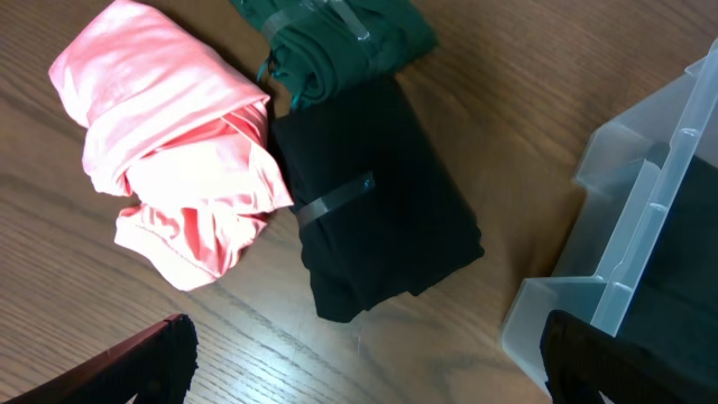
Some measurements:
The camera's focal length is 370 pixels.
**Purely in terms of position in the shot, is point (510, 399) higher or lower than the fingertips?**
lower

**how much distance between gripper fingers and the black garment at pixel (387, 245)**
7 inches

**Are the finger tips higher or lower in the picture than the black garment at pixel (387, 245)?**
lower

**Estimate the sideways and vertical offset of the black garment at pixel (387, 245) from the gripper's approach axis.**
1 inch right; 3 inches down

